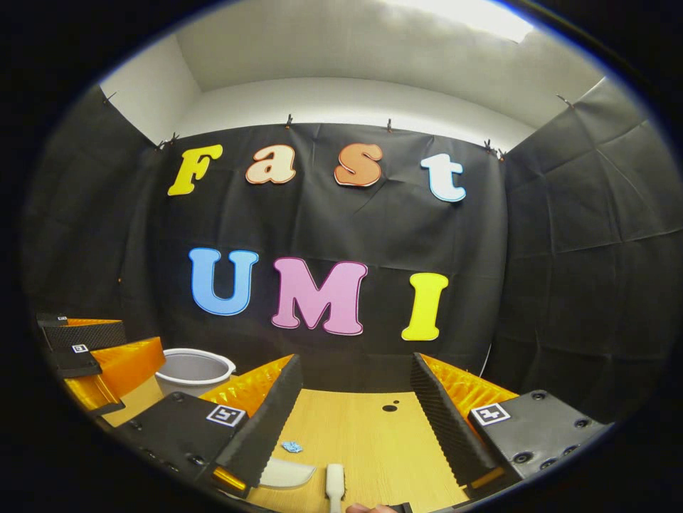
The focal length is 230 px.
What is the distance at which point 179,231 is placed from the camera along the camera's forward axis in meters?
1.21

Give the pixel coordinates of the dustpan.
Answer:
(286, 472)

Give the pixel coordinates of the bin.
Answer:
(194, 367)

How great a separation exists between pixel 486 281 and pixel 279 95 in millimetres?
2423

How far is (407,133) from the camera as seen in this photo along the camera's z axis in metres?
1.33

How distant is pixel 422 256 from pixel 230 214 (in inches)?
45.12

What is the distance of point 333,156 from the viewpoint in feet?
4.24

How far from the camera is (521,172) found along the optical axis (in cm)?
106.6

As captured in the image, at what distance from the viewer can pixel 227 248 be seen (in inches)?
47.20

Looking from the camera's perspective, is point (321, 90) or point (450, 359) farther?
point (321, 90)

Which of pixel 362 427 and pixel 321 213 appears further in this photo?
pixel 321 213

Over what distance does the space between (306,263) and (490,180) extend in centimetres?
135.1

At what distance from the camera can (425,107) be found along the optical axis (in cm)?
162.0

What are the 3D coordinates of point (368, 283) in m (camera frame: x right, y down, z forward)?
(0.140, 0.159, 1.149)

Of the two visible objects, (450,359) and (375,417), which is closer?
(375,417)

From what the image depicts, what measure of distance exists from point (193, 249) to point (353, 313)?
1.04 m

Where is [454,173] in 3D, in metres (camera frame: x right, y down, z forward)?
(0.741, -0.635, 1.293)

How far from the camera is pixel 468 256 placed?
118.1 centimetres

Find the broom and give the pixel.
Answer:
[334, 484]

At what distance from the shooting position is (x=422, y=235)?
119.6 cm
